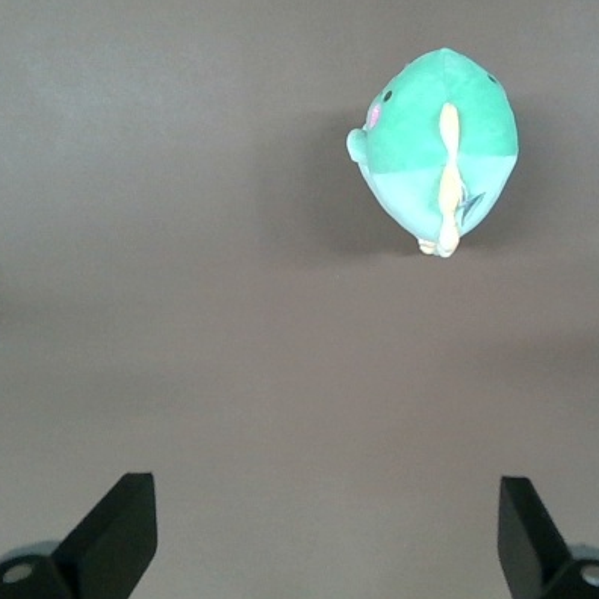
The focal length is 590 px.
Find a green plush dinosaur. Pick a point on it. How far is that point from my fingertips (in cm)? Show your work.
Where the fingertips would meet: at (332, 490), depth ~ 16.4 cm
Green plush dinosaur: at (433, 150), depth ~ 36.5 cm
Forward = object depth - fingertip depth = 36.5 - 16.4 = 20.1 cm
Right of the fingertips ~ 4.9 cm
Down from the fingertips ~ -13.9 cm
Straight-line distance = sqrt(forward**2 + right**2 + down**2) = sqrt(20.1**2 + 4.9**2 + (-13.9)**2) = 24.9 cm
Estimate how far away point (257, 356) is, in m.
0.591
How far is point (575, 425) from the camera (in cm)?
59.7
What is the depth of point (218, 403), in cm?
60.4
